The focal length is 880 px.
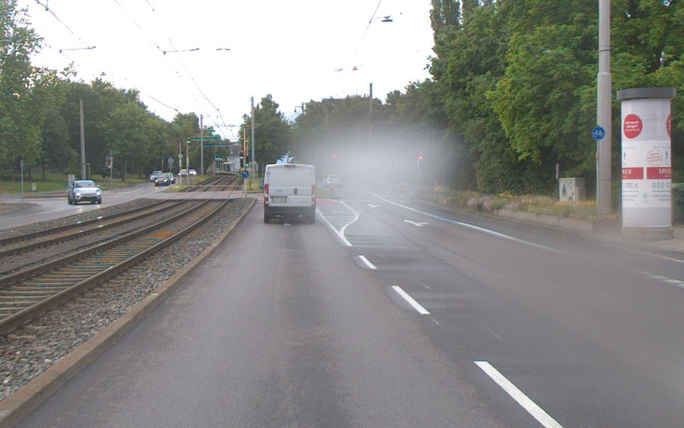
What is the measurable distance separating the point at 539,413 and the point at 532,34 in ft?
125

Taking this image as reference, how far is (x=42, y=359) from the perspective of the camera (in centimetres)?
811

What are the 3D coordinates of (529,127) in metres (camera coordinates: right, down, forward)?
(8.83, -3.88, 42.01)

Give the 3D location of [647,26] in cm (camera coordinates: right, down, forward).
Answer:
(1367, -803, 4004)

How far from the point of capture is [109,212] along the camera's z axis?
4618cm

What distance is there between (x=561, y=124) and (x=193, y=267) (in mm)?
29553

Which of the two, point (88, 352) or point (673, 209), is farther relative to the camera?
point (673, 209)

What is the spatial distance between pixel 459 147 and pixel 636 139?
122 feet

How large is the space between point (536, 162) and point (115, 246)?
103 feet

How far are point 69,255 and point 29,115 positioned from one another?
46.2 m

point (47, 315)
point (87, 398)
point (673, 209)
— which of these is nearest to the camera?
point (87, 398)

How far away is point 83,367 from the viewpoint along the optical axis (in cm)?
751

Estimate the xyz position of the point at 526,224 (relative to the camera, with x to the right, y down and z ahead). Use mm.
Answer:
(7043, 373, 34192)

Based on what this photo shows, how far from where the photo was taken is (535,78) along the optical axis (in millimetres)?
40872

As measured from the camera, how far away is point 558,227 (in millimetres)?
30403

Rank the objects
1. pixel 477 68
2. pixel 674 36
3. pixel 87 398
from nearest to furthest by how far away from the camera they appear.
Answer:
1. pixel 87 398
2. pixel 674 36
3. pixel 477 68

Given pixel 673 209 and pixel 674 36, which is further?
pixel 674 36

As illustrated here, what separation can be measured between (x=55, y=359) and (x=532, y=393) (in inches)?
164

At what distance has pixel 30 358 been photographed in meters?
8.15

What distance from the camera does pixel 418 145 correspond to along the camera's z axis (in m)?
65.0

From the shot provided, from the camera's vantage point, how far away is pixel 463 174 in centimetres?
6613

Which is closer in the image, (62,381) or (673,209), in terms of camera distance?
(62,381)

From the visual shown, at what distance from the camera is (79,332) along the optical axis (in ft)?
31.5
